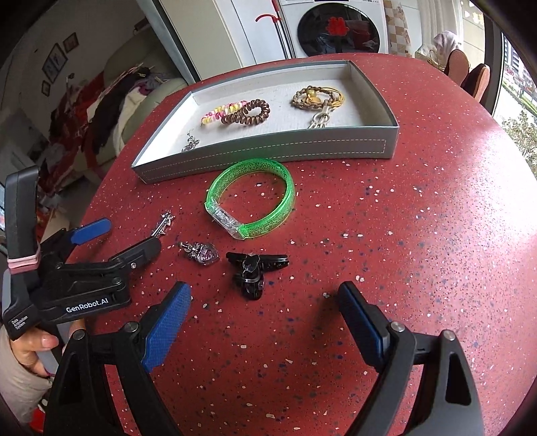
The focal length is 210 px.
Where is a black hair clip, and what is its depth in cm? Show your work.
Location: (252, 265)
Edges: (255, 300), (257, 254)
Size in the image = √((257 - 255)² + (300 - 254)²) = 46 px
Actual size ≈ 3.0 cm
Distance = focal length · actual size / size in the image = 210 · 3.0 / 46 = 13.7 cm
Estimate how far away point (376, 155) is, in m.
0.154
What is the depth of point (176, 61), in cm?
79.8
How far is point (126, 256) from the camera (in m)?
0.134
